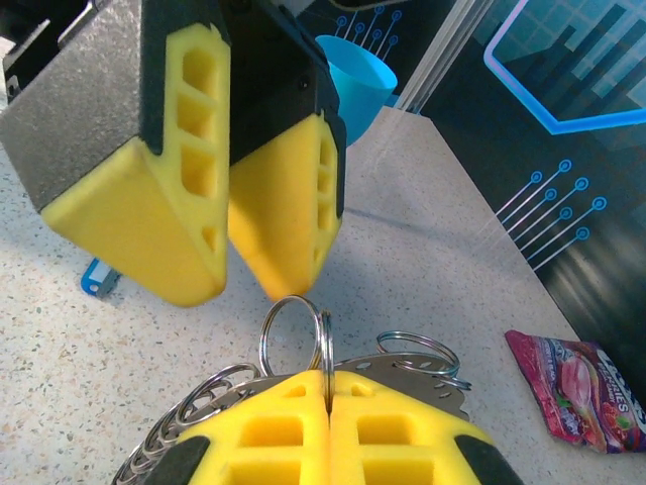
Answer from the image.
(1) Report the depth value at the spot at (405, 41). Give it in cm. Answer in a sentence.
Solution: Measured from the camera, the spot at (405, 41) is 73.4 cm away.
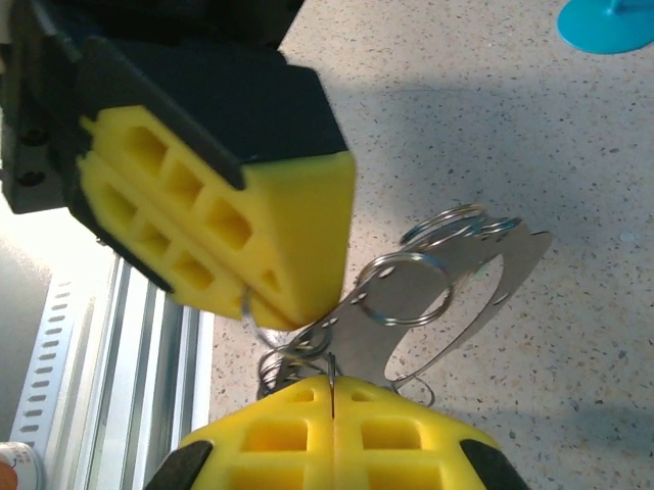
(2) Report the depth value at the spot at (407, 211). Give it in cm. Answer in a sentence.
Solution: Measured from the camera, the spot at (407, 211) is 29.0 cm away.
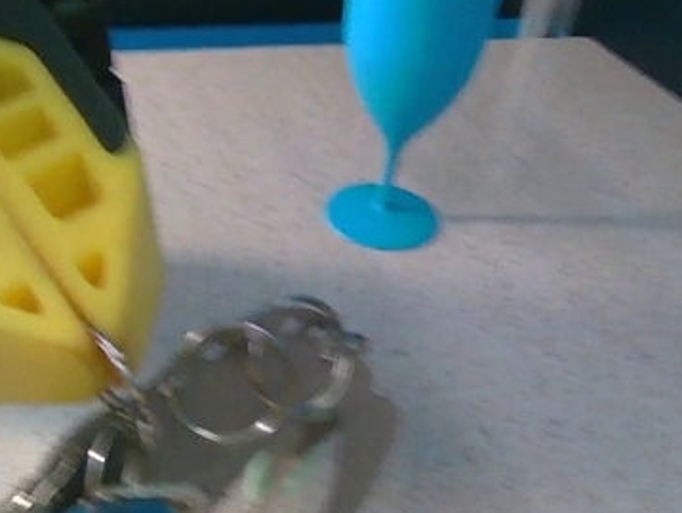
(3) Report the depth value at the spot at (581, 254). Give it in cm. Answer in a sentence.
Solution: Measured from the camera, the spot at (581, 254) is 48.3 cm away.
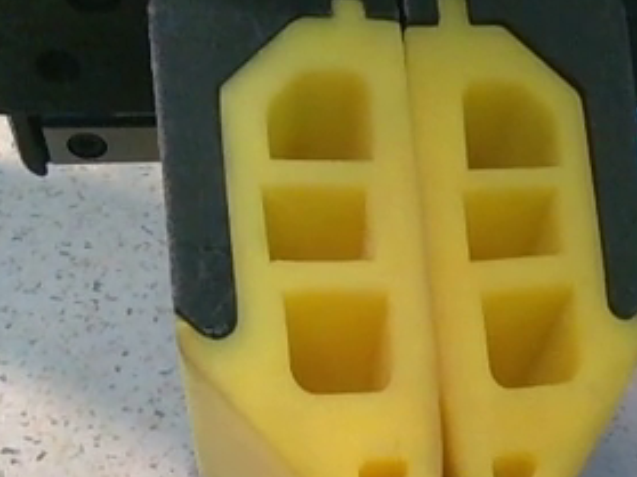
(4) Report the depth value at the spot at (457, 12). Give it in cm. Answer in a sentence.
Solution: Measured from the camera, the spot at (457, 12) is 10.5 cm away.
